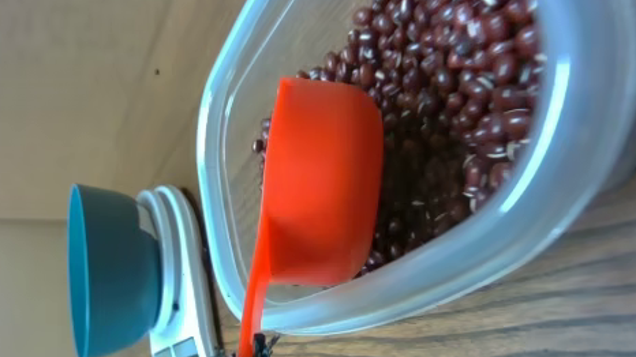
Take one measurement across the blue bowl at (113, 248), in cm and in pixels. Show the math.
Real size: about 14.0 cm
Opposite edges: (112, 191), (116, 351)
Size in the image = sqrt((116 - 112)^2 + (351 - 191)^2) = 160 px
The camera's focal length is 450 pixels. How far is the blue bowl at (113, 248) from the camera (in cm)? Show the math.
Distance = focal length * real size / size in the image = 450 * 14.0 / 160 = 39.4 cm
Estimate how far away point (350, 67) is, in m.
0.168
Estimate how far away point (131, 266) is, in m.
0.368
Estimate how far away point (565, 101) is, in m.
0.070
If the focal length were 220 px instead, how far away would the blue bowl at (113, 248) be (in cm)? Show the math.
Distance = focal length * real size / size in the image = 220 * 14.0 / 160 = 19.2 cm
